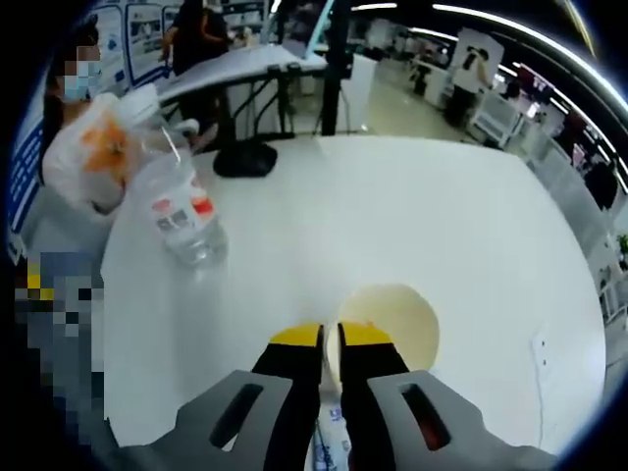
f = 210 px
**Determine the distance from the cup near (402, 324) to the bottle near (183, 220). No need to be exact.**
About 16 centimeters.

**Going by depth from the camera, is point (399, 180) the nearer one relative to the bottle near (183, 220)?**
No

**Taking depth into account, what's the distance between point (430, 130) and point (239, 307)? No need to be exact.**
Just about 280 centimeters.

